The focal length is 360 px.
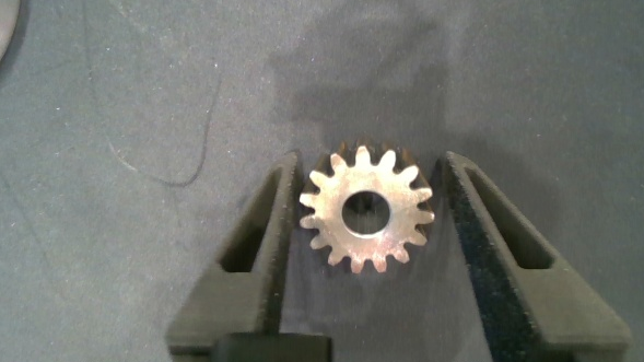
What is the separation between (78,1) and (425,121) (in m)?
0.127

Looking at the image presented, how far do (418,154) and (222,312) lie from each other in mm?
85

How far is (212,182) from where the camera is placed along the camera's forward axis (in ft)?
0.455

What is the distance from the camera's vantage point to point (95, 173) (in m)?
0.144

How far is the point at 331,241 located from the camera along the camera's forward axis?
114 millimetres

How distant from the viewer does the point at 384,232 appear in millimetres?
112

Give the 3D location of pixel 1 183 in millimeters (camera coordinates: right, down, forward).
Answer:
(-131, 1, 150)

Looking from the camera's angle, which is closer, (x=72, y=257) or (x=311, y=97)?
(x=311, y=97)

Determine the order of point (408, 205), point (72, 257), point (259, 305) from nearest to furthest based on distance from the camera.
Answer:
point (259, 305) < point (408, 205) < point (72, 257)

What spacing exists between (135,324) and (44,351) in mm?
51

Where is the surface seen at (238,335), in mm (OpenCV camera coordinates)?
(-14, 27, 63)

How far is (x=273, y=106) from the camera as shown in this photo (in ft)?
0.418

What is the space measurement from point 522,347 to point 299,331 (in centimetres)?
10.6

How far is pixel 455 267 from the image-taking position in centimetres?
13.7

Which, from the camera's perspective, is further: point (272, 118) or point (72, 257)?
point (72, 257)

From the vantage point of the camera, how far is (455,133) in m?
0.122

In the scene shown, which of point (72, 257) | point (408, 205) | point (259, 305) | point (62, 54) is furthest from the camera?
point (72, 257)

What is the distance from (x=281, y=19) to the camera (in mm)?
119

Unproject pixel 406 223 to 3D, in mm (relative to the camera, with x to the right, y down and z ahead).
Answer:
(27, 13, 111)

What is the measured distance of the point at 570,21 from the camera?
0.108 metres

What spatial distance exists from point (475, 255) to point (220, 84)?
100 mm

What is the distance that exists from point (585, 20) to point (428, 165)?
6.6 cm

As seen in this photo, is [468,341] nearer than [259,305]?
No
